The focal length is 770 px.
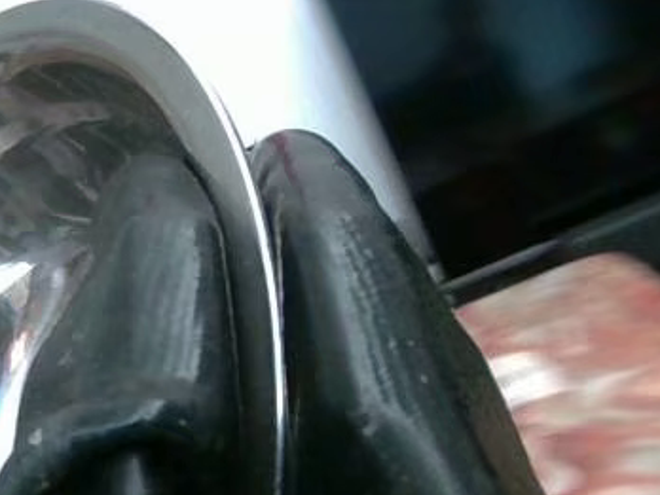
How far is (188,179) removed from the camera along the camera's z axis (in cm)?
7.7

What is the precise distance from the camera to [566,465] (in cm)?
46.7

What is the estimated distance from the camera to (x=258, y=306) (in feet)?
0.22

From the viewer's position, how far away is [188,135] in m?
0.08

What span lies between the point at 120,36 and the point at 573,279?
749 millimetres

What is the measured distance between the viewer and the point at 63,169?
144 mm

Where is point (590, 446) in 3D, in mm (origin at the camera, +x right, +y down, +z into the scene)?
(154, 120, 477)

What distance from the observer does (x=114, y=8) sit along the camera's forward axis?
0.11m

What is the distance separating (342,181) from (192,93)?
0.02 metres

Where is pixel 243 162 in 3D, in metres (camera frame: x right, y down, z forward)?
(-0.009, -0.009, 0.078)

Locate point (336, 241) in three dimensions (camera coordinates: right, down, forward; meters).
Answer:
(0.000, -0.001, 0.068)

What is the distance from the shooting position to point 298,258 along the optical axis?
2.69 inches

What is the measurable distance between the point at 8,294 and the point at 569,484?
1.227 feet

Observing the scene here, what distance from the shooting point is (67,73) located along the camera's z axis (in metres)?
0.12

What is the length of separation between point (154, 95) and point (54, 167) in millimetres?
62

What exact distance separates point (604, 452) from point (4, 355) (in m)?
0.40

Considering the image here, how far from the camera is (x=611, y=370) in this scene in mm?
564
